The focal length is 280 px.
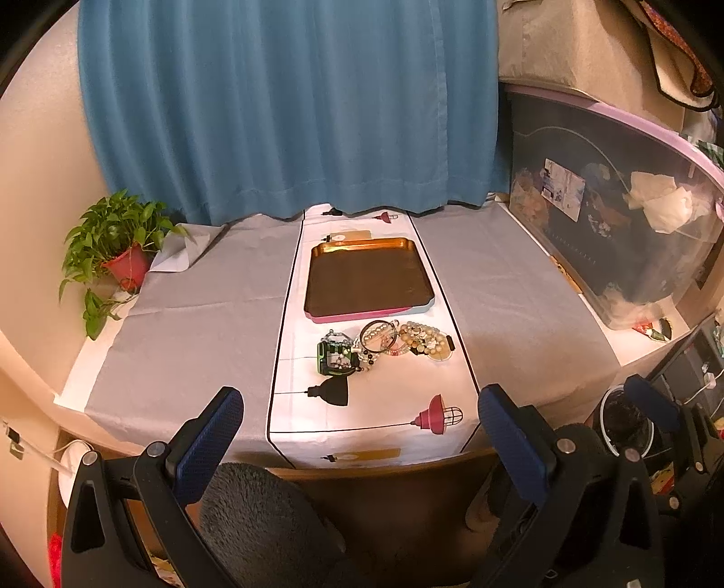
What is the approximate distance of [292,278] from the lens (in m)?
0.621

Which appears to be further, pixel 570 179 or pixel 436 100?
pixel 436 100

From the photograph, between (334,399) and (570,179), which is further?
(570,179)

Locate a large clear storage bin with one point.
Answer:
(610, 217)

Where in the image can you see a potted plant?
[118,253]

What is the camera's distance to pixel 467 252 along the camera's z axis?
2.105 ft

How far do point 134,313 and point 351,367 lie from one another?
0.638 m

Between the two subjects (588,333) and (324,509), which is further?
(324,509)

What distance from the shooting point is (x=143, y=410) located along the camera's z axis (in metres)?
0.386

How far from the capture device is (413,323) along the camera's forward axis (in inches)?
19.55

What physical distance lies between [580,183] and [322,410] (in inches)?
26.93

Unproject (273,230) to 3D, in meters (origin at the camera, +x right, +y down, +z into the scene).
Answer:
(-0.262, -0.232, 0.799)

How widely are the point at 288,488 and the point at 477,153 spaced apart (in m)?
0.889

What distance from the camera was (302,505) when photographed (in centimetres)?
31.0

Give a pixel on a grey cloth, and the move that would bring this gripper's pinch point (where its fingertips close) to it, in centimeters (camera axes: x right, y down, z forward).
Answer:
(195,311), offset (-38.3, -2.3, 43.9)

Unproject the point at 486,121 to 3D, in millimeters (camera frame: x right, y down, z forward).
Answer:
(346, -505, 578)

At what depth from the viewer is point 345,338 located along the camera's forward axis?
48.5 cm

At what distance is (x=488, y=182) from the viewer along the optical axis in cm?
71.1

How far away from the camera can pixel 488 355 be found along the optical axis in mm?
432

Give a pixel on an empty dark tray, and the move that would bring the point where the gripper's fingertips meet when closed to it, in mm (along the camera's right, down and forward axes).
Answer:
(369, 281), offset (21, -90, 463)

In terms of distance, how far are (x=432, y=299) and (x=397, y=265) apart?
0.152 m
